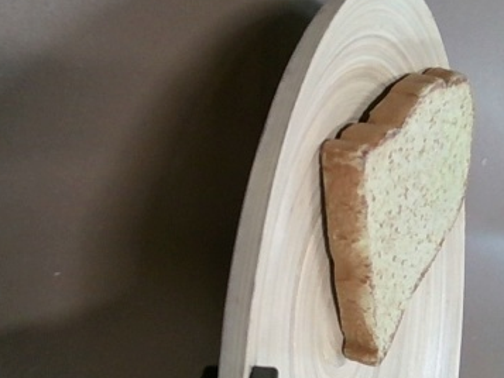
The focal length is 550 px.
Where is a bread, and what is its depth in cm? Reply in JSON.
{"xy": [394, 172], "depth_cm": 23.9}
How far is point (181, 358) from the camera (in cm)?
22.6
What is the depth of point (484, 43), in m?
0.438
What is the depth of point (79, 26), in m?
0.168
